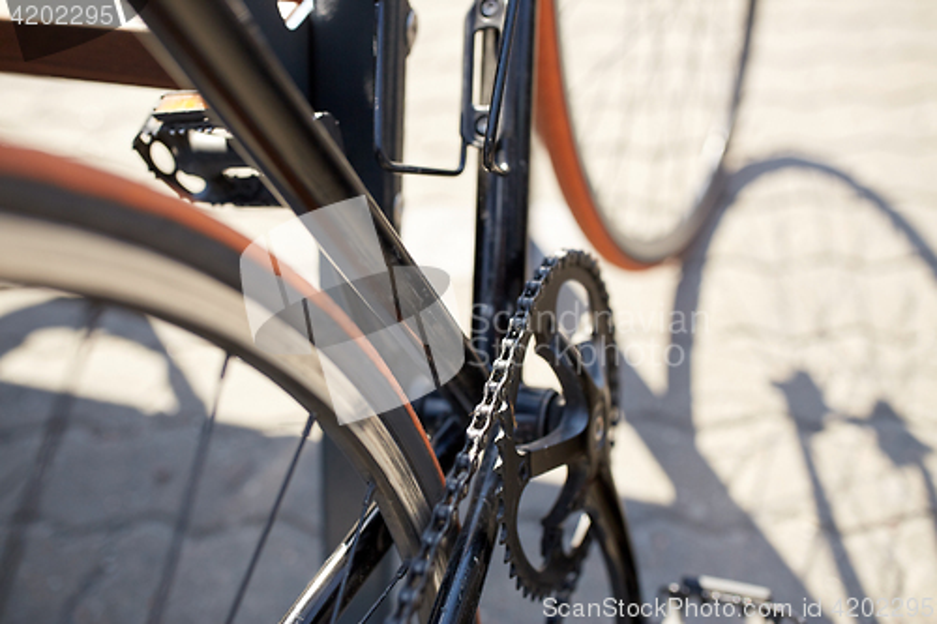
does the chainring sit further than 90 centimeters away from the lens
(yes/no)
no

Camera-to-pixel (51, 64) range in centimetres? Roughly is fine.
43

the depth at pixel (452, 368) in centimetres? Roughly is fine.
43

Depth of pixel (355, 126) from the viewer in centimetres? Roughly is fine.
47

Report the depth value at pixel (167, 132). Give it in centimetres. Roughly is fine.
44

